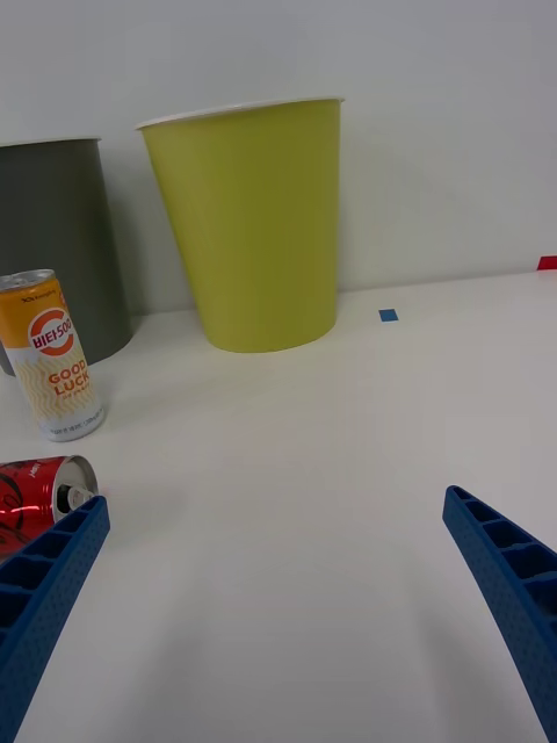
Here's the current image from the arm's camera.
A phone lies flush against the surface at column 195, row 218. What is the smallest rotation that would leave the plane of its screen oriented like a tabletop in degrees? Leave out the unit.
84
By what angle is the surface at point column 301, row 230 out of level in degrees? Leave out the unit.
85
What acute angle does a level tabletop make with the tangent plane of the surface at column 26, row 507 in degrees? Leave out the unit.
51
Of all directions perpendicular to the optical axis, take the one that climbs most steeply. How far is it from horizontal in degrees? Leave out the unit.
63
